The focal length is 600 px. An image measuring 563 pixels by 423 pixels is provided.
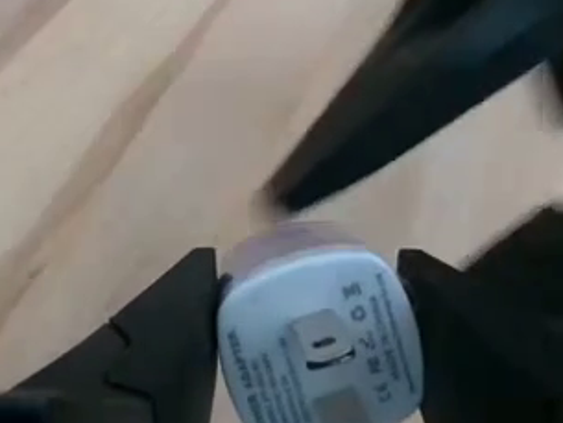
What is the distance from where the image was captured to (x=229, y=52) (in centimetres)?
23.4

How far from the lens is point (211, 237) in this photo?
8.00 inches

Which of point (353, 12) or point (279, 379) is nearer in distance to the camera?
point (279, 379)

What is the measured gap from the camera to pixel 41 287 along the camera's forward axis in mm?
172

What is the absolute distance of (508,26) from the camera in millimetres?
93

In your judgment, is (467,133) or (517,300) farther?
(467,133)

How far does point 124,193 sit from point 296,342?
122mm

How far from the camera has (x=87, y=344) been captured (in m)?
0.069

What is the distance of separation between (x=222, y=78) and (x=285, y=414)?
6.40 inches

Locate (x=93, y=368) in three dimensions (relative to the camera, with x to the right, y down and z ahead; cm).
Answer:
(-2.0, 1.7, 6.3)

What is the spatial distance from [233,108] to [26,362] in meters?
0.114

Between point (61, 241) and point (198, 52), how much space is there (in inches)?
3.60

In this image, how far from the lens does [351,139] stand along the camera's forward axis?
0.096m

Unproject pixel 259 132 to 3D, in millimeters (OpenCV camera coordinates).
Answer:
(-9, -31, 227)

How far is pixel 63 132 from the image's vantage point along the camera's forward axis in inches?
7.51

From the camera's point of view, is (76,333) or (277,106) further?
(277,106)

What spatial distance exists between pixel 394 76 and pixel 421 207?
0.523 ft

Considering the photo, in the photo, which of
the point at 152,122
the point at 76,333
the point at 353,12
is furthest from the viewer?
the point at 353,12

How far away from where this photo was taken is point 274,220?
217mm

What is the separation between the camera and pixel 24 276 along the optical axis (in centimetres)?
17.1

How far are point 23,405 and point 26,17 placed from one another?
0.195 m

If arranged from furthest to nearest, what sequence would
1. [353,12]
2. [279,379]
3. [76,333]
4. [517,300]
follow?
1. [353,12]
2. [76,333]
3. [517,300]
4. [279,379]

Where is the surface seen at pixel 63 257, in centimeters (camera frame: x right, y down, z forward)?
(-6.6, 1.4, 17.8)
